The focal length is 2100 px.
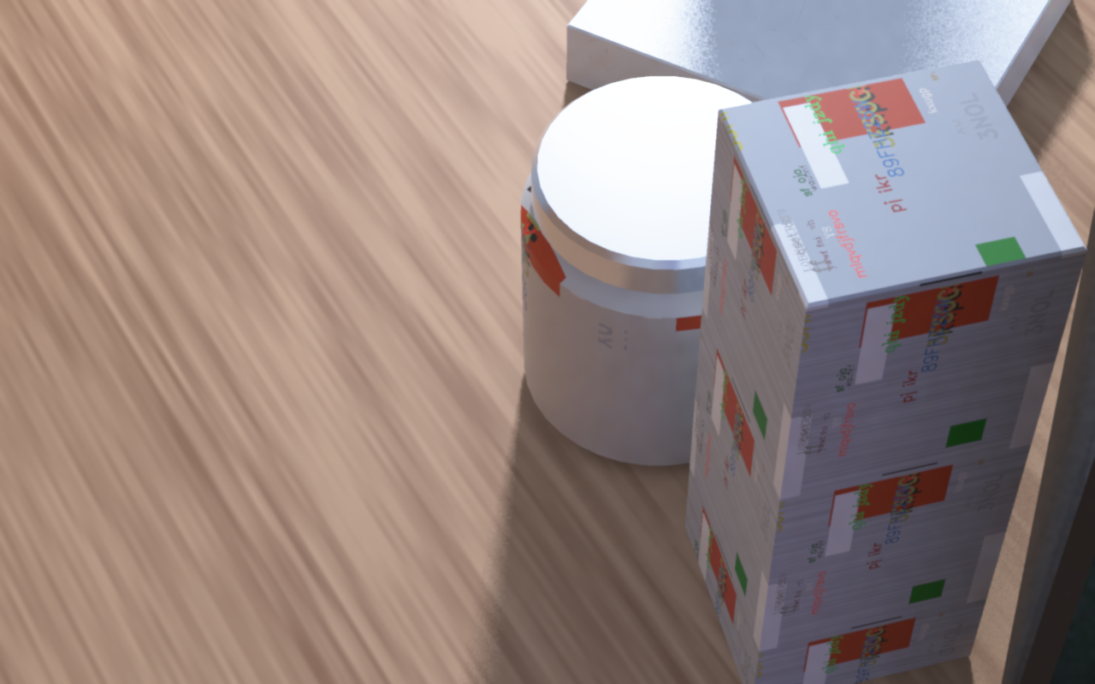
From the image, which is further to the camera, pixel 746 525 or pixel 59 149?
pixel 59 149

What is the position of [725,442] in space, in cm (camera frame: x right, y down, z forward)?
(5.1, 2.9, 60.4)

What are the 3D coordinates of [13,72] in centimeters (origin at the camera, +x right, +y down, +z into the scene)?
(-20.9, -10.5, 82.2)

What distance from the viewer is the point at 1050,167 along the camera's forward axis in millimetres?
786

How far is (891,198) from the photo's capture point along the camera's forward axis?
516 mm

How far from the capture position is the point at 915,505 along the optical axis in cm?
57.5

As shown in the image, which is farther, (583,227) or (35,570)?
(35,570)

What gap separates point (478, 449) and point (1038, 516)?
0.184 meters

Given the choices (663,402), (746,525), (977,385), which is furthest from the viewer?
(663,402)

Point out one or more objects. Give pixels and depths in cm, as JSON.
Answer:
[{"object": "jar", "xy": [620, 265], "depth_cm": 62.4}]

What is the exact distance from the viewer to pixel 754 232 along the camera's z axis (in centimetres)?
52.7

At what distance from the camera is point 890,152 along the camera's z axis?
1.725ft

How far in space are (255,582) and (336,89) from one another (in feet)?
0.742

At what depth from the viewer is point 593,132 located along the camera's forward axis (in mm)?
655

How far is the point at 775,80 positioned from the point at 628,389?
168mm

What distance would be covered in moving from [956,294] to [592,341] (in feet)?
0.554

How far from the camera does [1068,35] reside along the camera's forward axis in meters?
0.831

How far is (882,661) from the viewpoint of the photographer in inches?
25.18
